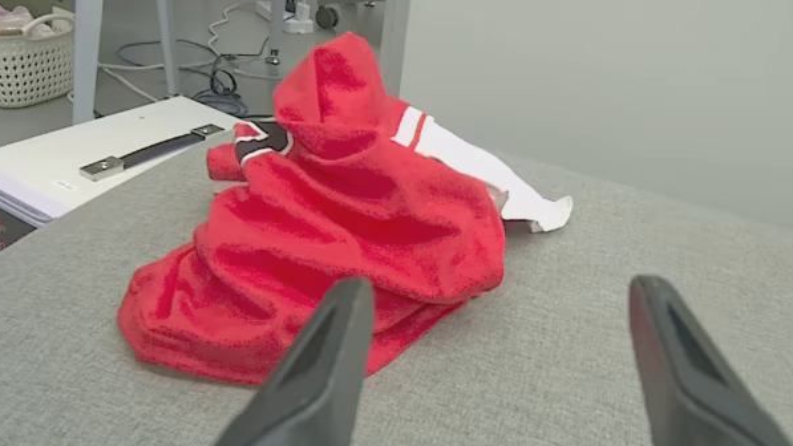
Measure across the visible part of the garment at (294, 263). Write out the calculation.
Actual size ≈ 13.5 cm
Edge pixels: (172, 368), (421, 154)
Size in the image = √((421 − 172)² + (368 − 154)²) = 328 px
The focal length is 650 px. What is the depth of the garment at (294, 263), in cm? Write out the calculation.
Distance from the camera = focal length × actual size ÷ size in the image = 650 × 13.5 ÷ 328 = 26.8 cm
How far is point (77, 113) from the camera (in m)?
1.07
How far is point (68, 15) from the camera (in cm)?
124.7
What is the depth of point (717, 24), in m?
0.65
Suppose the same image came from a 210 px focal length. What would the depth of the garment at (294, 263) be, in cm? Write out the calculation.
Distance from the camera = focal length × actual size ÷ size in the image = 210 × 13.5 ÷ 328 = 8.6 cm
